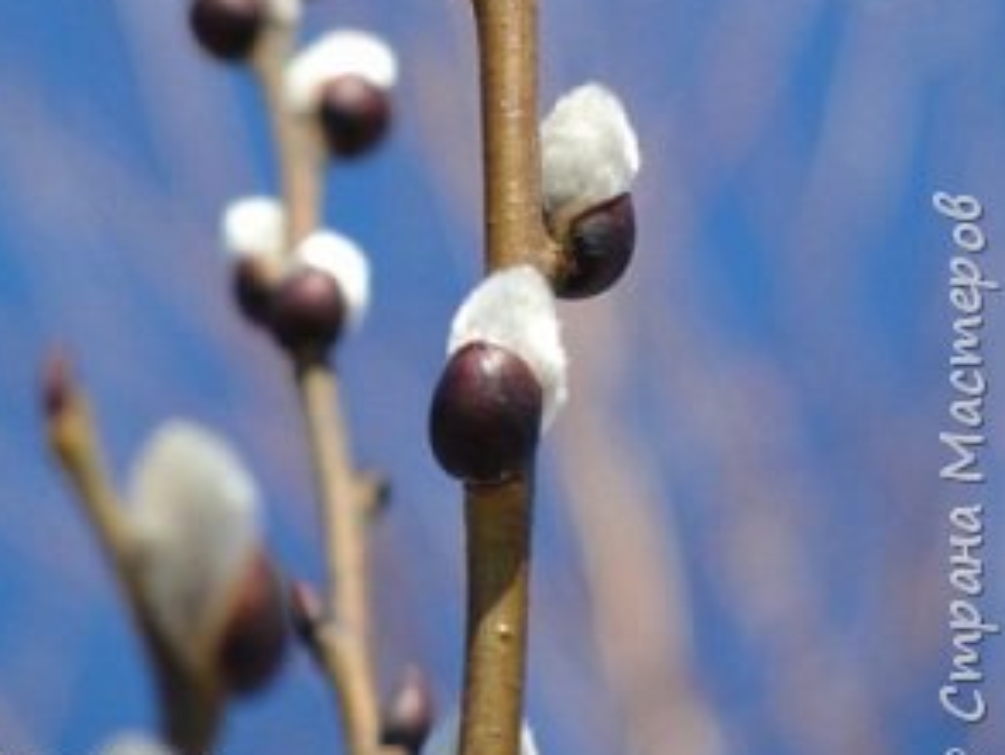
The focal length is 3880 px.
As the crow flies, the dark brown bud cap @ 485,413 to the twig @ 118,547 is 6 centimetres.
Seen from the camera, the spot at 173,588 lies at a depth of 18 centimetres.
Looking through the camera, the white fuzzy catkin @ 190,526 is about 18 centimetres away.
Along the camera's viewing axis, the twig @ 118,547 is 18 centimetres out.
